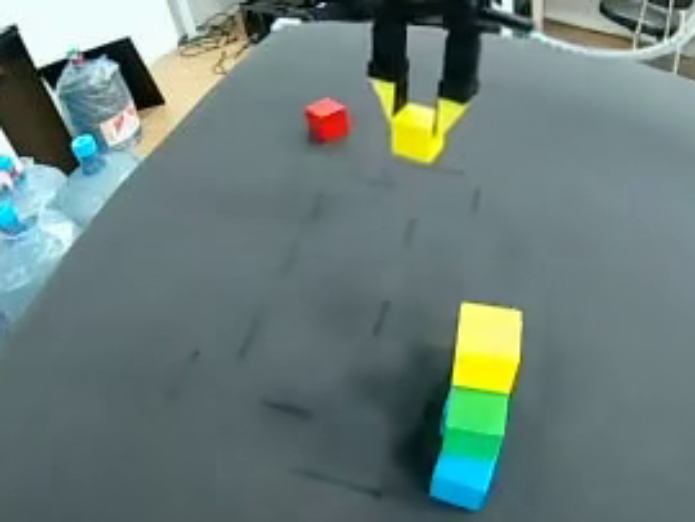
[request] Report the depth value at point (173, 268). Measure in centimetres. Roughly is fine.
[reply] 43 cm
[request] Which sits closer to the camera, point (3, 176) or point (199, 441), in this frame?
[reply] Point (199, 441)
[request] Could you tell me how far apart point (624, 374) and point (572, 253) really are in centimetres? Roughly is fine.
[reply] 11 cm
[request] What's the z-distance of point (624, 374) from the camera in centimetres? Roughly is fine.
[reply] 33 cm
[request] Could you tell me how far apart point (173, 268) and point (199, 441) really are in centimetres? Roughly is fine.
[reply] 16 cm
